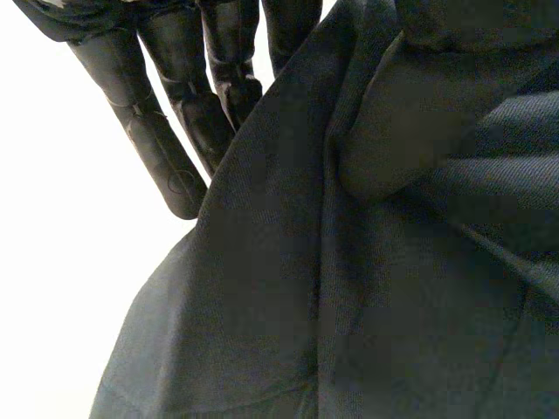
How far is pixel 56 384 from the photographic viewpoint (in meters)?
0.497

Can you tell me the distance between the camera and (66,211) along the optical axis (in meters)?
0.563

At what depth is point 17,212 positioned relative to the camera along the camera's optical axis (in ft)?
1.763

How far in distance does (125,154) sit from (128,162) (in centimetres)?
1.6

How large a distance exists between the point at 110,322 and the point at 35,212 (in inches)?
8.45

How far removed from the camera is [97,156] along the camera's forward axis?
0.605 meters

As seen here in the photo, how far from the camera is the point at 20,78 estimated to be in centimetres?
59.1

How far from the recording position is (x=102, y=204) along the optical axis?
0.587 meters

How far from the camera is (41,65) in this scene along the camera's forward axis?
609mm

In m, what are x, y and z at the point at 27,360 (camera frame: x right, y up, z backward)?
(-0.366, -0.216, -0.493)

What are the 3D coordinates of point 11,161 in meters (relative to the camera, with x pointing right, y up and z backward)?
(-0.438, 0.084, -0.555)

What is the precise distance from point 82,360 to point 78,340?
1.21 inches

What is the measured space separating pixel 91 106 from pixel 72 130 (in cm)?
6.0

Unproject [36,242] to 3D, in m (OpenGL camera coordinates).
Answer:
(-0.385, -0.047, -0.536)

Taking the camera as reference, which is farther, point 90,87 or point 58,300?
point 90,87

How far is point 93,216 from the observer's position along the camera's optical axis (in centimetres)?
57.6

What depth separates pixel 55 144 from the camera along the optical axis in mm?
585

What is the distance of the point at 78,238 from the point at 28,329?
0.148 m

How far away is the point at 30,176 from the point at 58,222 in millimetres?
89
